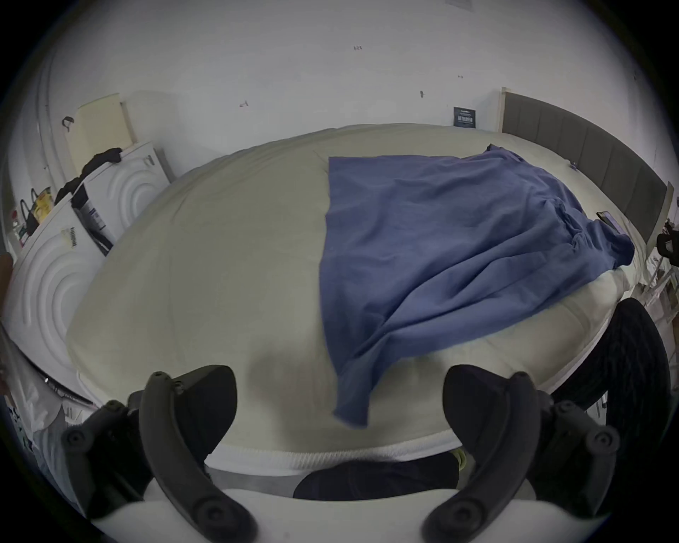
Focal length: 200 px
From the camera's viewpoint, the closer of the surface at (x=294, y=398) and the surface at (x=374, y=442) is the surface at (x=374, y=442).
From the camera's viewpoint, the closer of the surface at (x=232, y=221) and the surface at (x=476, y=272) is the surface at (x=476, y=272).
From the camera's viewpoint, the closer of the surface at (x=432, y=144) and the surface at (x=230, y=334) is the surface at (x=230, y=334).
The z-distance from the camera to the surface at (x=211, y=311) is 19.4 cm.
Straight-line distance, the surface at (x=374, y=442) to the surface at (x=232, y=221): 36.0 cm.
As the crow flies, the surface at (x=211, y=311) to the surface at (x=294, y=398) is 13.5 cm.
